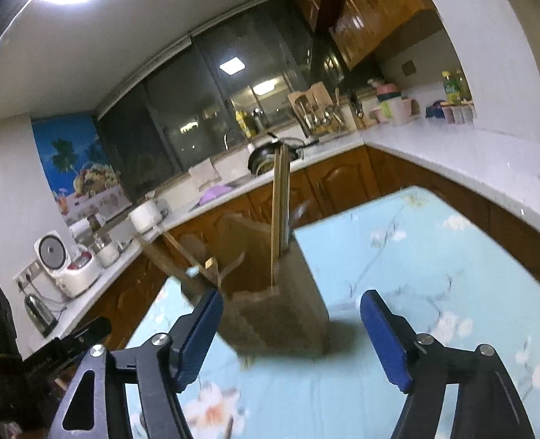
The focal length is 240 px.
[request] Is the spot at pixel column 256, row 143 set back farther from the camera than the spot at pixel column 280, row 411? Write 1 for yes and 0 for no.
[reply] 1
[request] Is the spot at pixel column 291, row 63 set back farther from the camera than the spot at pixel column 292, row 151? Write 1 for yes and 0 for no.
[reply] 1
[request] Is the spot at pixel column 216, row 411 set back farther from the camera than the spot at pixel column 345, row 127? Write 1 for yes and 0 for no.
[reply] 0
